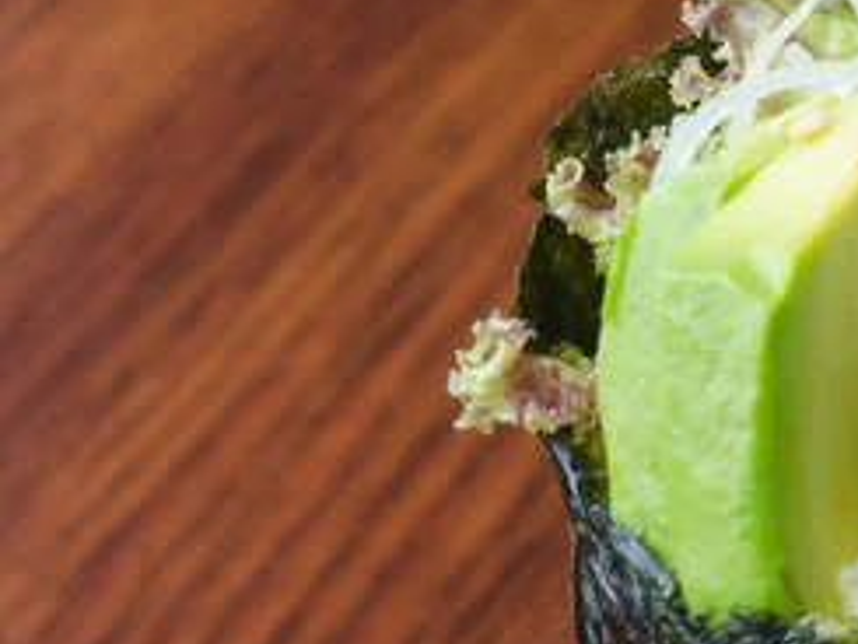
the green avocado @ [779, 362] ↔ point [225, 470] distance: 16.6 cm
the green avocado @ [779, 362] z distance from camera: 38.3 cm
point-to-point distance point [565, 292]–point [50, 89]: 12.7 cm
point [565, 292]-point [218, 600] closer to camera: Point [565, 292]
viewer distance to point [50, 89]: 53.3 cm
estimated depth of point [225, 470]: 53.9 cm
